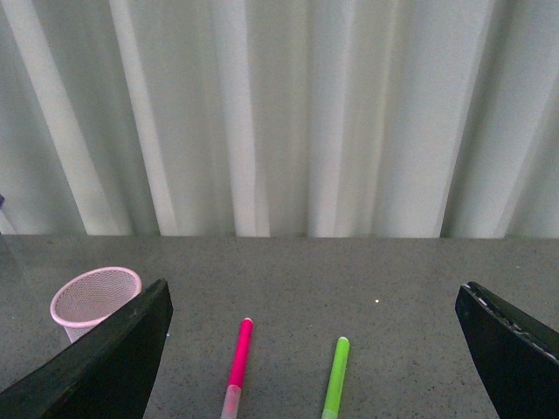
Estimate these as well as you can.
1. If the hand keeps moving straight where it points, how far until the fingertips are level with the pink cup?
A. 0.955 m
B. 0.233 m
C. 0.471 m
B
2. In which direction and by how much should the end effector translate sideways to align with the pink cup?
A. 0.231 m to the left
B. 0.231 m to the right
A
3. How should I move — left/right, up/down — so the gripper aims at the pink pen?
A. 0.057 m to the right, 0.278 m down
B. 0.057 m to the left, 0.278 m down
C. 0.057 m to the left, 0.278 m up
D. 0.057 m to the right, 0.278 m up
B
4. Ignoring left-right and up-down, how far ahead of the fingers along the approach axis is the pink pen?
A. 0.192 m
B. 0.099 m
A
